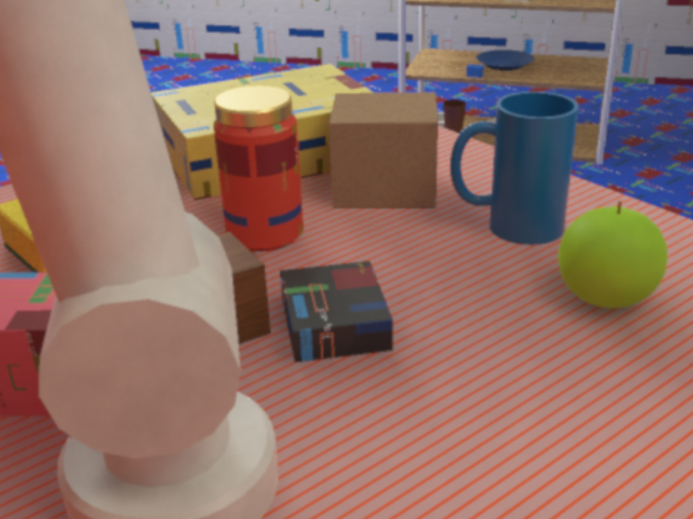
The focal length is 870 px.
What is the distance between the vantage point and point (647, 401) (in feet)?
1.813

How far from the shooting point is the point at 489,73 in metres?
2.520

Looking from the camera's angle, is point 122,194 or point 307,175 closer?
point 122,194

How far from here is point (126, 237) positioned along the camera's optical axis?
1.251 ft

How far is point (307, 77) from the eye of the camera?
95.0 cm

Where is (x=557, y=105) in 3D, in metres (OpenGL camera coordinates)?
(0.177, 0.129, -0.733)

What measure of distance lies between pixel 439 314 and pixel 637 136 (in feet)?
7.239

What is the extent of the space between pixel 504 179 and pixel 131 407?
0.417m

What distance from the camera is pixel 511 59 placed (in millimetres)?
2611

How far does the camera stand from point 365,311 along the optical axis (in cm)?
60.6

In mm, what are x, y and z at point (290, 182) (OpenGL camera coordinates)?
(-46, 64, -721)

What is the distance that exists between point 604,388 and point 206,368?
0.947ft

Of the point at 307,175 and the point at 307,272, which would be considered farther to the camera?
the point at 307,175

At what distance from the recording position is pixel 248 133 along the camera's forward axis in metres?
0.687

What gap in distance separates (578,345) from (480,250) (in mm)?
150

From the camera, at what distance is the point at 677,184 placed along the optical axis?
7.721 ft
